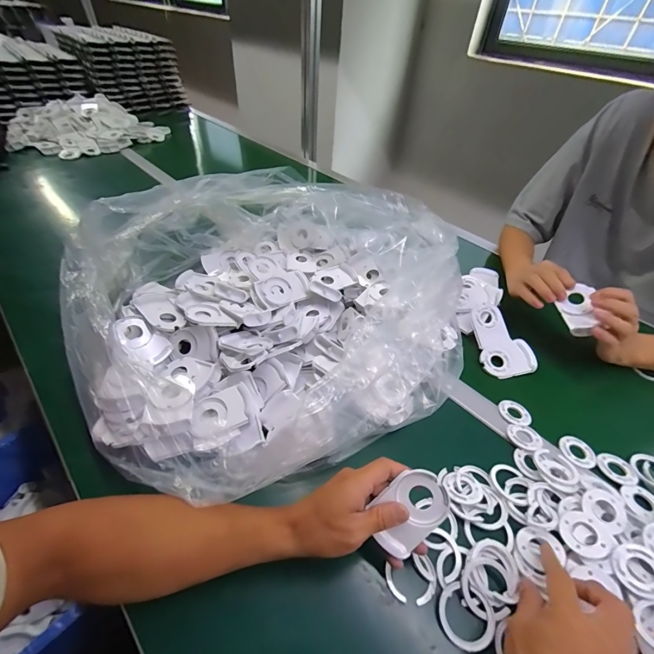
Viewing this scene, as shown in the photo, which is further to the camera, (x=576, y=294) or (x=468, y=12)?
(x=468, y=12)

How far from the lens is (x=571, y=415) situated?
0.681 m

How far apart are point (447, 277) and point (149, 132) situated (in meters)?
1.362

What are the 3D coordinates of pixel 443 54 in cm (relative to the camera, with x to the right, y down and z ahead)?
(52.5, -123.0, 152.0)

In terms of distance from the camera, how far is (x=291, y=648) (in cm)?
30.2

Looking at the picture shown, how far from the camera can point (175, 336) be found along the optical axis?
0.527 meters

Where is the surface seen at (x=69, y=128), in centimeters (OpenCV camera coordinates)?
(-92.3, -71.2, 121.0)

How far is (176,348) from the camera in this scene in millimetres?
521

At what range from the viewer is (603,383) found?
2.140 ft

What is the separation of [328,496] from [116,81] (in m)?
1.961

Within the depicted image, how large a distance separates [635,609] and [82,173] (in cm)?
157.3

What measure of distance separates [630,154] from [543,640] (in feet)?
2.473

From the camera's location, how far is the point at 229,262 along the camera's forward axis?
2.281 feet

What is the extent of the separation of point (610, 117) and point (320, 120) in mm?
922

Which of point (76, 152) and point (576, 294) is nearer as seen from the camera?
point (576, 294)

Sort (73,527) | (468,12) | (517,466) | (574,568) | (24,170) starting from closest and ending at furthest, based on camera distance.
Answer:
(73,527) → (574,568) → (517,466) → (24,170) → (468,12)

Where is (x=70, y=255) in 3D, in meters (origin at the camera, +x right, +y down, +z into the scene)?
(-0.392, -0.109, 0.516)

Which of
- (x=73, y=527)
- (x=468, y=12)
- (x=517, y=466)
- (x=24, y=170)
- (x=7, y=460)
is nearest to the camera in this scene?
(x=73, y=527)

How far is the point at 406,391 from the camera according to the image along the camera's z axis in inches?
16.05

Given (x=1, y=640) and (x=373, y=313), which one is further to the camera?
(x=1, y=640)

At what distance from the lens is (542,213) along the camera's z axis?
72.1cm

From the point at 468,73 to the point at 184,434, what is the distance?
6.389ft

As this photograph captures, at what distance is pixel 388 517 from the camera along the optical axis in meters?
0.325
